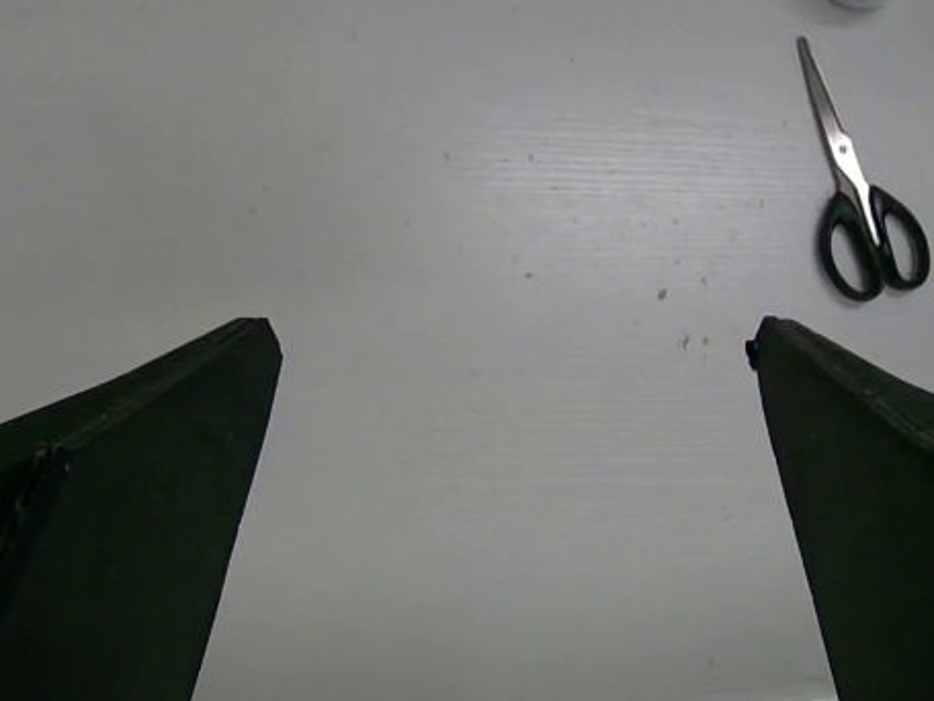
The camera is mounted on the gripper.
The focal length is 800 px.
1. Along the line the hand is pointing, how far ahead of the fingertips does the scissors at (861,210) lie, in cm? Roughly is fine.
21
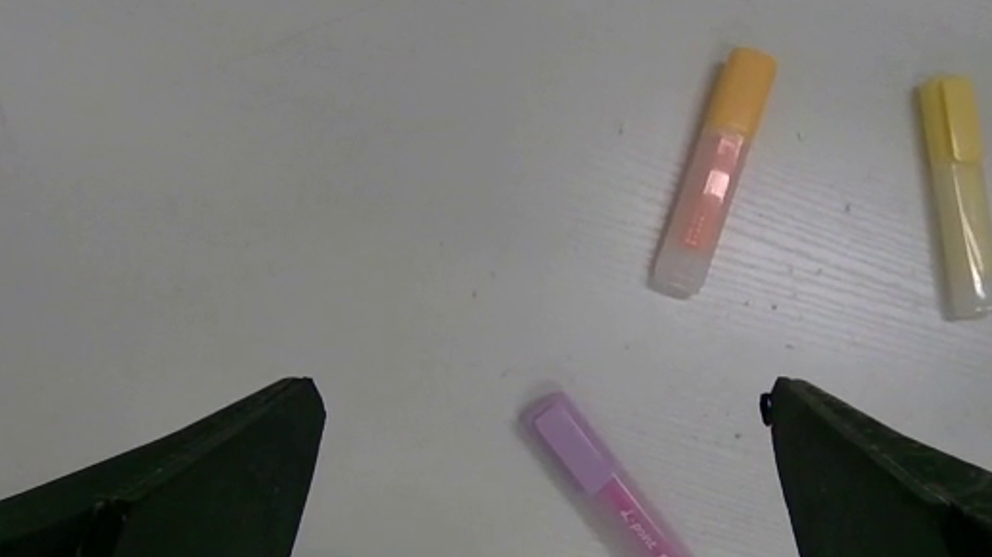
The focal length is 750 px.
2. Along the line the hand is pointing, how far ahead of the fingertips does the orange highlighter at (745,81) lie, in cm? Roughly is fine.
22
